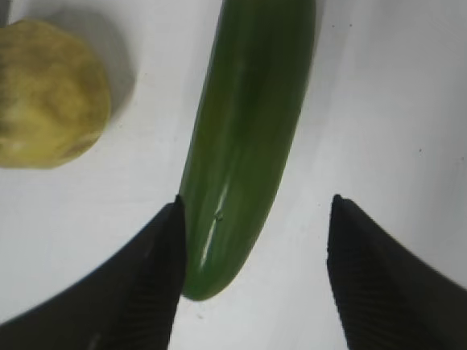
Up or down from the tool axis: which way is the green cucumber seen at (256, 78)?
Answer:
Up
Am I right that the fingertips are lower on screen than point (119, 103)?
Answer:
Yes
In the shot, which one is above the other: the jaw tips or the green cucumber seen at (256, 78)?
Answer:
The green cucumber seen at (256, 78)
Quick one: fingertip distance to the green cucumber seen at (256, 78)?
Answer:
About 74 millimetres
